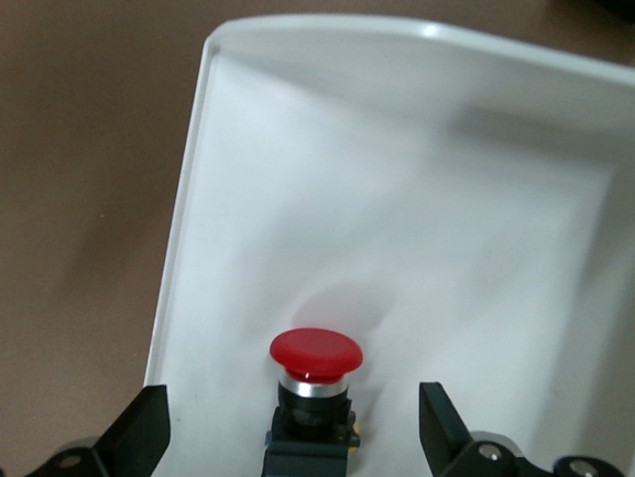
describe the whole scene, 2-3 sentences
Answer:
A white tray with raised edges and a rounded corner rests on a plain brown surface. Inside it, near the bottom of the frame, is a push button with a red domed cap, a silver collar and a black body. Two black gripper fingers come in from the bottom edge, one on either side of the button.
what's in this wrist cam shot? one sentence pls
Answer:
A red mushroom-head push button with a silver collar and black body sits in a white tray on a brown surface, with black gripper fingers at the bottom edge.
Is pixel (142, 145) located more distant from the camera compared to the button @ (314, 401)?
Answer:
Yes.
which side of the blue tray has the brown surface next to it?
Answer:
The tray is white, not blue, and the brown surface shows along its left side and above it.
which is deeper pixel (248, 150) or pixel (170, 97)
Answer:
pixel (170, 97)
